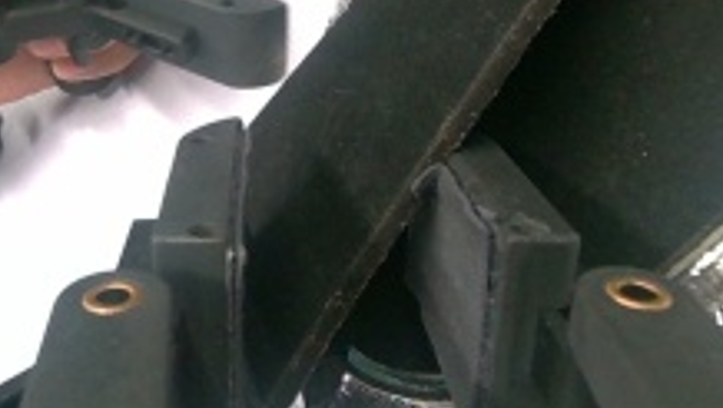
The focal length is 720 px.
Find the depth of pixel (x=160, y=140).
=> ~22.6 cm
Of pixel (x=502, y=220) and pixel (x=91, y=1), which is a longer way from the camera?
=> Pixel (x=91, y=1)
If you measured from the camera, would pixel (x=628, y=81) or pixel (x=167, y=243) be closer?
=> Pixel (x=167, y=243)
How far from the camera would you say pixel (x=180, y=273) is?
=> ~7.3 cm
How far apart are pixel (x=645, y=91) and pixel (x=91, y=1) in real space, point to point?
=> ~12.6 cm
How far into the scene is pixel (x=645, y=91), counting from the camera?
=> ~9.0 cm
